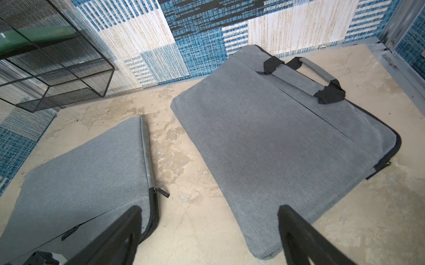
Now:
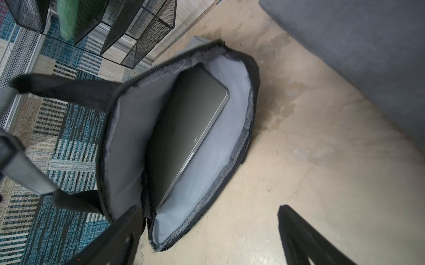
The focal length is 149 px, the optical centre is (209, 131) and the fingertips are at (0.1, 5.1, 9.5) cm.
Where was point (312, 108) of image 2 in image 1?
[191, 171]
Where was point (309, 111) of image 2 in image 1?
[190, 173]
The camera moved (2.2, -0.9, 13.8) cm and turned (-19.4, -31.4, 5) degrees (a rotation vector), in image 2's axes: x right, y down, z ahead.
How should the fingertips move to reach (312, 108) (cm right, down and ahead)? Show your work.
In image 1: (191, 171)
Lens distortion: small
Without the rotation = (191, 171) rotated by (19.4, 31.4, -5) degrees = (278, 117)
Disparity in x = 278 - 312 = -34 px
Pixels from centre = 278 - 209 = 69 px
Depth = (focal length · move right - pixels from centre · move ahead) / disparity = (149 · 2.2 - 69 · 13.8) / (-34) = (327.8 - 952.2) / (-34) = -624.4 / (-34) = 18.4 cm
Right of the camera ≈ 12.7 cm
Down from the camera ≈ -2.6 cm
From the fingertips = (right, down, depth) - fingertips = (12.7, -2.6, 18.4) - (0.1, 5.1, 9.5) = (12.6, -7.7, 8.9) cm
Between the fingers? no
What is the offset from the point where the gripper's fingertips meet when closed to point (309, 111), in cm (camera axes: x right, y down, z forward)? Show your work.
In image 1: (190, 173)
Lens distortion: small
Without the rotation = (190, 173) rotated by (19.4, 31.4, -5) degrees = (277, 119)
Disparity in x = 277 - 309 = -32 px
Pixels from centre = 277 - 209 = 68 px
Depth = (focal length · move right - pixels from centre · move ahead) / disparity = (149 · 2.2 - 68 · 13.8) / (-32) = (327.8 - 938.4) / (-32) = -610.6 / (-32) = 19.1 cm
Right of the camera ≈ 12.8 cm
Down from the camera ≈ -2.4 cm
From the fingertips = (right, down, depth) - fingertips = (12.8, -2.4, 19.1) - (0.1, 5.1, 9.5) = (12.7, -7.5, 9.6) cm
Between the fingers? no
